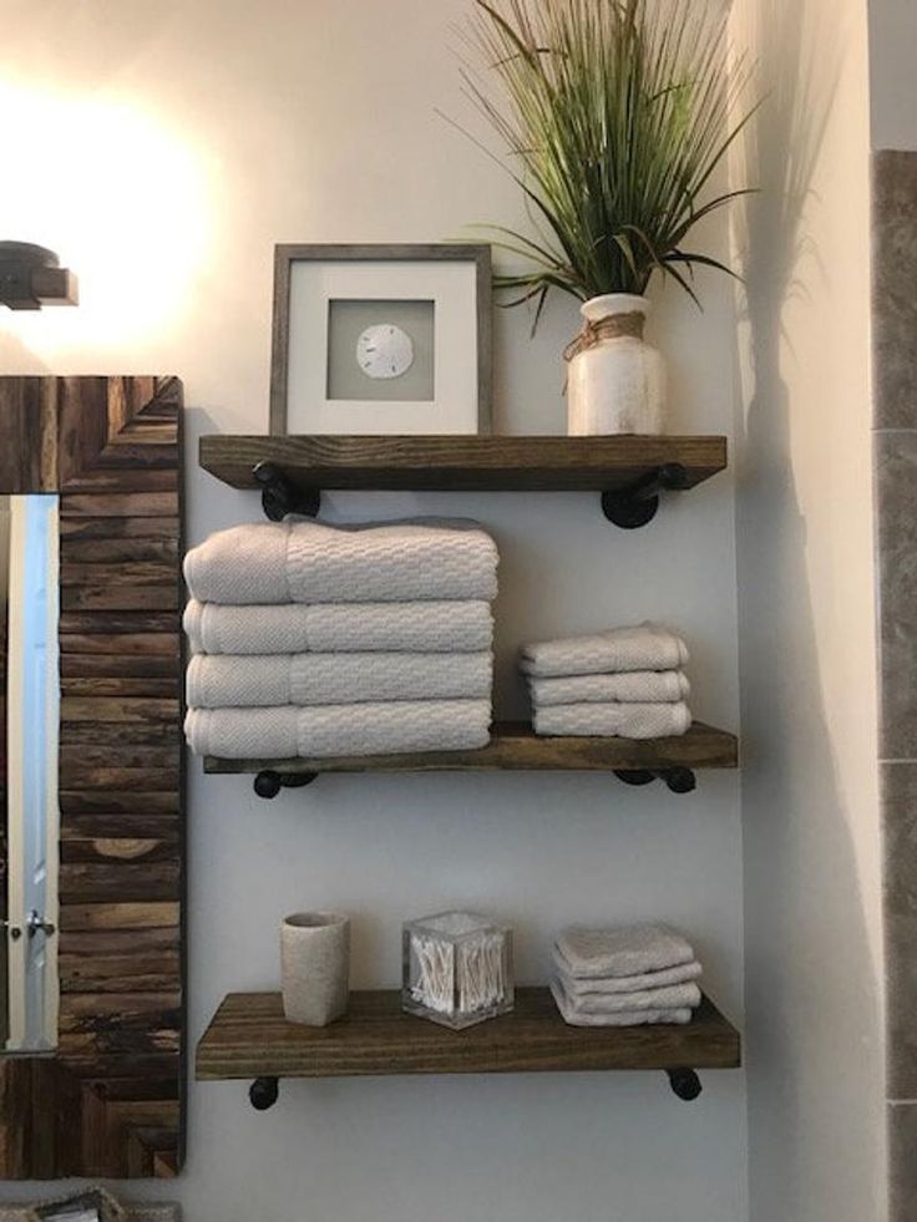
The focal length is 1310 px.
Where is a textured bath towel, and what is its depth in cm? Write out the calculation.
Pixel: (344, 563)
Edges: (185, 566), (496, 561)
Apparent span = √((496 - 185)² + (566 - 561)²) = 311 px
True span ≈ 31.4 cm
Depth = focal length · true span / apparent span = 1310 · 31.4 / 311 = 132.3 cm
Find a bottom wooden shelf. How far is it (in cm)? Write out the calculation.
Pixel: (447, 1051)
Edges: (201, 1040), (739, 1044)
Apparent span = √((739 - 201)² + (1044 - 1040)²) = 538 px
True span ≈ 55.5 cm
Depth = focal length · true span / apparent span = 1310 · 55.5 / 538 = 135.1 cm
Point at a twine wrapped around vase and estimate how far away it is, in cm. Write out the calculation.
Pixel: (604, 331)
Edges: (563, 350), (643, 317)
Apparent span = √((643 - 563)² + (350 - 317)²) = 87 px
True span ≈ 9.3 cm
Depth = focal length · true span / apparent span = 1310 · 9.3 / 87 = 140.0 cm
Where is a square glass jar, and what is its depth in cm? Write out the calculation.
Pixel: (457, 968)
Edges: (416, 921), (496, 1015)
Apparent span = √((496 - 416)² + (1015 - 921)²) = 123 px
True span ≈ 13.2 cm
Depth = focal length · true span / apparent span = 1310 · 13.2 / 123 = 140.6 cm
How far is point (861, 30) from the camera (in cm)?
120.3
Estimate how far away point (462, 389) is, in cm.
149.2
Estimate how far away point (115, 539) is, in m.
1.478
